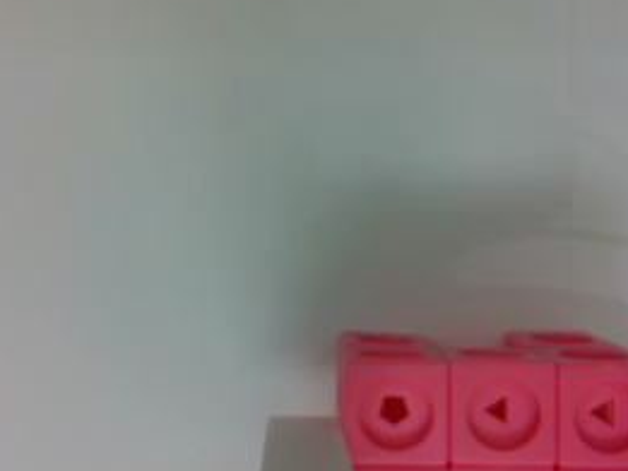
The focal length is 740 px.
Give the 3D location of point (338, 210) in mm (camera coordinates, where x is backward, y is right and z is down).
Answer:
(-171, 6, -6)

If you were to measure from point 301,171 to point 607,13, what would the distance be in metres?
0.08

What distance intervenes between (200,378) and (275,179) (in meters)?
0.05

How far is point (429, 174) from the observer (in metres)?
0.17

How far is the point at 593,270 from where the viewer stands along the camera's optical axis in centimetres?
17.0

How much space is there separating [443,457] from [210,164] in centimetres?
8.4

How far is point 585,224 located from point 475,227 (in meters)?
0.03

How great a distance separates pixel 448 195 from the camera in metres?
0.17

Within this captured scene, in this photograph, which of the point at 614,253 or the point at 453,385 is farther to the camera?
the point at 614,253

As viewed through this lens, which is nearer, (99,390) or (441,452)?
(441,452)

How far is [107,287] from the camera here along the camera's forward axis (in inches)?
6.73

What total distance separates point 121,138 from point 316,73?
0.05 m

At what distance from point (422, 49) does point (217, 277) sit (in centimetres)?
7.1

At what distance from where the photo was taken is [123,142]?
0.560ft

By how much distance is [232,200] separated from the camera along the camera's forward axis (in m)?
0.17

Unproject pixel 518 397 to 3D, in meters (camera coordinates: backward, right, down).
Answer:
(-0.130, 0.036, 0.029)

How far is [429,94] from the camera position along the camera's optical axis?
17.0cm

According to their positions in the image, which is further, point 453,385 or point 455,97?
point 455,97

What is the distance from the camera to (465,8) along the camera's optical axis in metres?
0.17

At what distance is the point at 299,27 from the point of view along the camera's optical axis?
0.17 meters

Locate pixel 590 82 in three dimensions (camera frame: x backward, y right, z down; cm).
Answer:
(-17.0, 6.3, -3.5)
